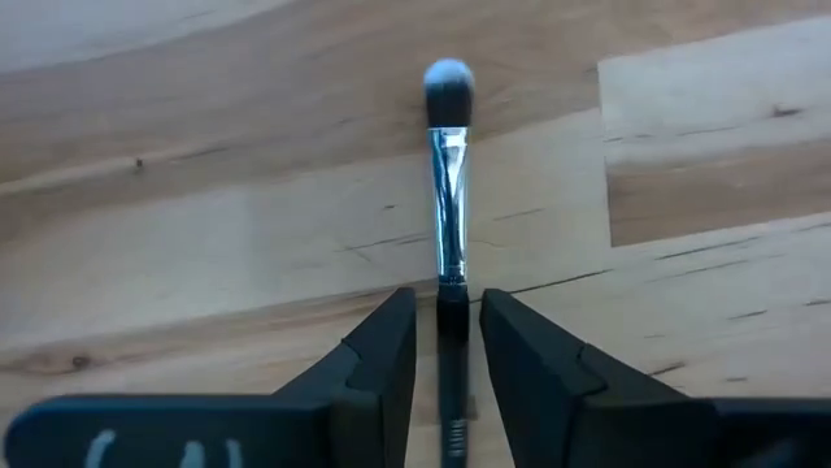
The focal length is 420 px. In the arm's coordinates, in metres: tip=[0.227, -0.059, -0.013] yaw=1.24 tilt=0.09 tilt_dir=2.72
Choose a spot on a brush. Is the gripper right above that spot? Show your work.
Brush: pixel (448, 77)
Spot straight below the gripper: (457, 311)
Error right in the picture ≈ -0.005 m
Error up in the picture ≈ 0.057 m
Picture right, in the arm's axes = (cos(yaw), sin(yaw)) = (cos(1.24), sin(1.24)) = (0.325, 0.946)
Picture up, in the arm's axes = (-sin(yaw), cos(yaw)) = (-0.946, 0.325)
Move = error right × picture right + error up × picture up = -0.005 × (0.325, 0.946) + 0.057 × (-0.946, 0.325) = (-0.056, 0.014) m
Goal = tip + move = (0.227, -0.059) + (-0.056, 0.014) = (0.171, -0.045) m
Distance to move = √((-0.056)² + 0.014²) = 0.058 m
Lined up (within 0.02 m)? 0.058 ≥ 0.02, so no
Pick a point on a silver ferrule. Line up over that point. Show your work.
Silver ferrule: pixel (448, 138)
Spot straight below the gripper: (457, 311)
Error right in the picture ≈ -0.005 m
Error up in the picture ≈ 0.044 m
Picture right, in the arm's axes = (cos(yaw), sin(yaw)) = (cos(1.24), sin(1.24)) = (0.325, 0.946)
Picture up, in the arm's axes = (-sin(yaw), cos(yaw)) = (-0.946, 0.325)
Move = error right × picture right + error up × picture up = -0.005 × (0.325, 0.946) + 0.044 × (-0.946, 0.325) = (-0.043, 0.010) m
Goal = tip + move = (0.227, -0.059) + (-0.043, 0.010) = (0.184, -0.049) m
Distance to move = √((-0.043)² + 0.010²) = 0.044 m
Already lined up (within 0.02 m)? 0.044 ≥ 0.02, so no
